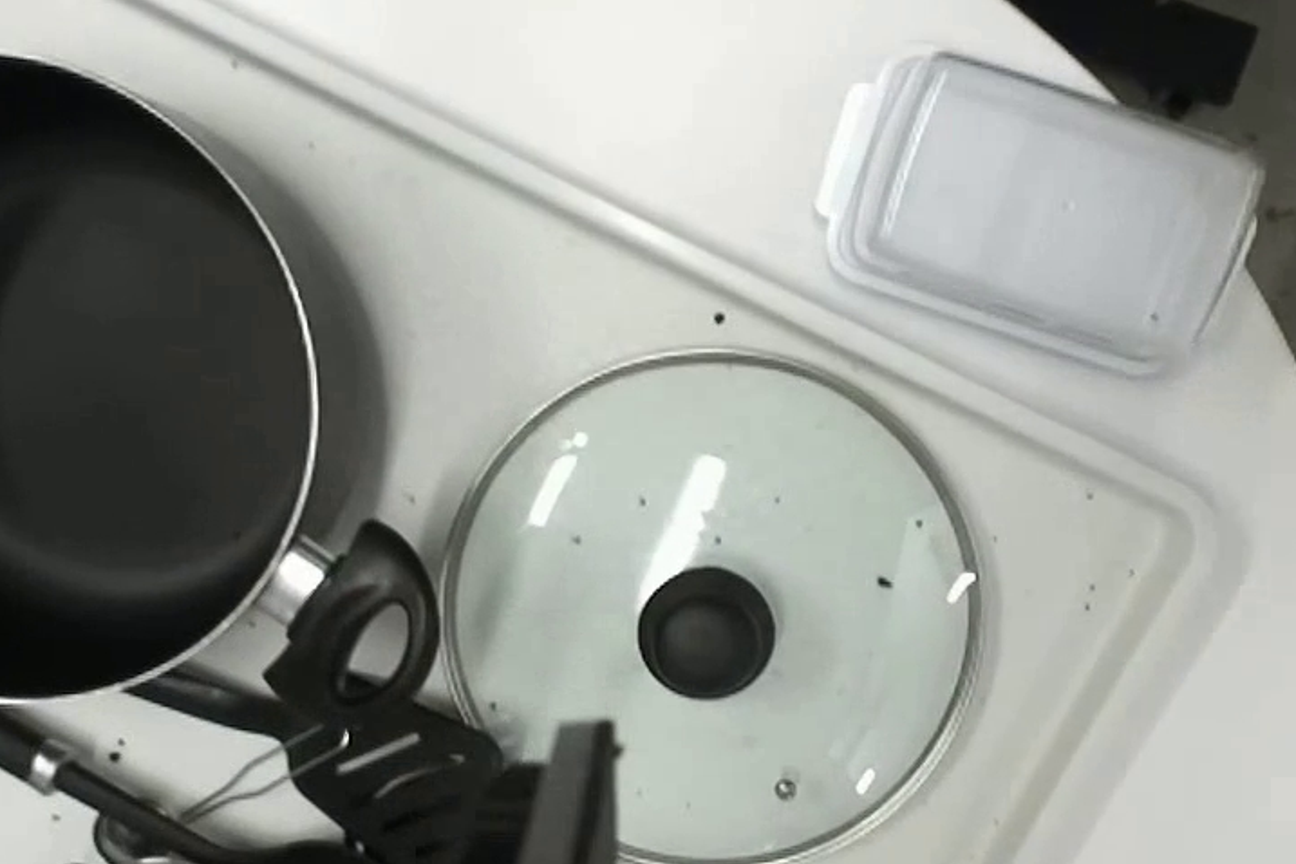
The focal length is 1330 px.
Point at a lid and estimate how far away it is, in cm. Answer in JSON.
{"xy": [723, 481], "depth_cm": 60.1}
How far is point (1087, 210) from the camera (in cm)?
51.6
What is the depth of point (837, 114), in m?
0.569
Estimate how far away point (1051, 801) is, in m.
0.611
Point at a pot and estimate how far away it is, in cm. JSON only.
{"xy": [17, 366], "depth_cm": 61.3}
